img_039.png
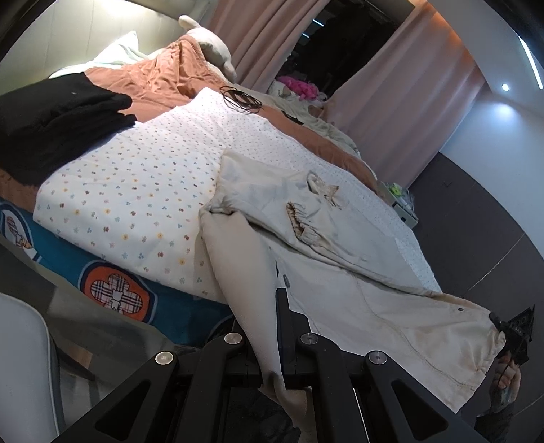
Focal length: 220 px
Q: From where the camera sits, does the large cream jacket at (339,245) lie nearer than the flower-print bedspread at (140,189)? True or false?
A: False.
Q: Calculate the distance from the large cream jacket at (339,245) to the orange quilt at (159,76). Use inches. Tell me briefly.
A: Estimated: 38.9 in.
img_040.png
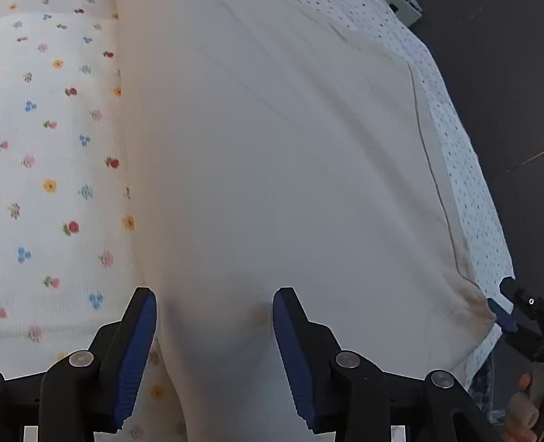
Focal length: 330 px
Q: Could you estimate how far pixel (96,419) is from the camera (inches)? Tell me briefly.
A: That's 2.3 in.
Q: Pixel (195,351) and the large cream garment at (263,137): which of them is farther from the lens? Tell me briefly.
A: I'd go with the large cream garment at (263,137).
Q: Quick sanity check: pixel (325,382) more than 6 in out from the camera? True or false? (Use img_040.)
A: False.
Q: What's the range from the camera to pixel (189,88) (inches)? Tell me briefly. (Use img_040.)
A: It's 6.5 in away.
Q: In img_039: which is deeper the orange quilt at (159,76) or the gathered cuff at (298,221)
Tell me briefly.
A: Probably the orange quilt.
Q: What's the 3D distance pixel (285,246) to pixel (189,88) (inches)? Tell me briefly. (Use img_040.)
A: My estimate is 3.9 in.
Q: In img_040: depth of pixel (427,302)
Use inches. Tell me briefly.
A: Estimated at 9.3 in.
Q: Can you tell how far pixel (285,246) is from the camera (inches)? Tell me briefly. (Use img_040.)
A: Its depth is about 6.6 in.
